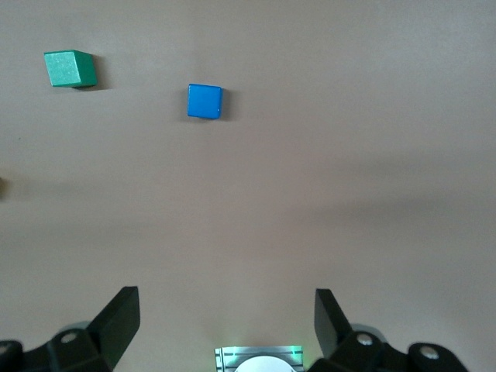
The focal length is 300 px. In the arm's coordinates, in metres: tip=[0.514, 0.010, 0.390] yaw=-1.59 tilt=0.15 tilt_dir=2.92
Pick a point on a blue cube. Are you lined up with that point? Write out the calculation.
Blue cube: pixel (205, 101)
Going straight down, the gripper lands at: (247, 164)
Offset right in the picture ≈ -0.063 m
Offset up in the picture ≈ 0.108 m
Picture right, in the arm's axes = (cos(yaw), sin(yaw)) = (cos(-1.59), sin(-1.59)) = (-0.019, -1.000)
Picture up, in the arm's axes = (-sin(yaw), cos(yaw)) = (1.000, -0.019)
Move = offset right · picture right + offset up · picture up = -0.063 · (-0.019, -1.000) + 0.108 · (1.000, -0.019) = (0.109, 0.061) m
New position = tip + move = (0.514, 0.010) + (0.109, 0.061) = (0.623, 0.071) m
Distance to move = √(0.109² + 0.061²) = 0.125 m
Lined up (within 0.02 m)? 0.125 ≥ 0.02, so no
